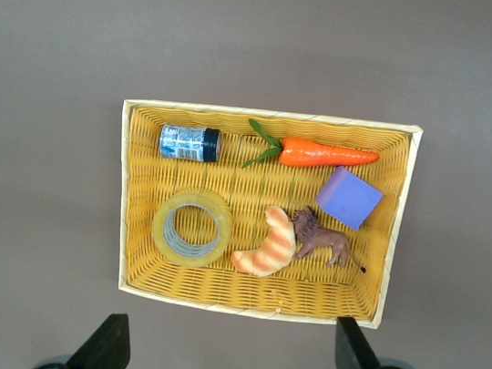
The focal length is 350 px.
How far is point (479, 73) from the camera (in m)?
0.490
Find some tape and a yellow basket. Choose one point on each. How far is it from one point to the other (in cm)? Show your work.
Tape: pixel (182, 253), depth ~ 51.5 cm
Yellow basket: pixel (308, 291), depth ~ 54.7 cm
Gap in the image plane ~ 19.8 cm
Depth gap = 54.7 - 51.5 = 3.2 cm
Total distance = sqrt(gap in the image plane**2 + depth gap**2) = sqrt(19.8**2 + 3.2**2) = 20.1 cm
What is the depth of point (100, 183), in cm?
55.2
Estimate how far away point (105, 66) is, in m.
0.514
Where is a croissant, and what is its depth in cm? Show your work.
Pixel: (263, 261)
Edge pixels: (249, 273), (289, 221)
Size in the image = sqrt((289 - 249)**2 + (273 - 221)**2) = 66 px
Physical size ~ 10.1 cm
Distance = focal length * physical size / size in the image = 350 * 10.1 / 66 = 53.6 cm
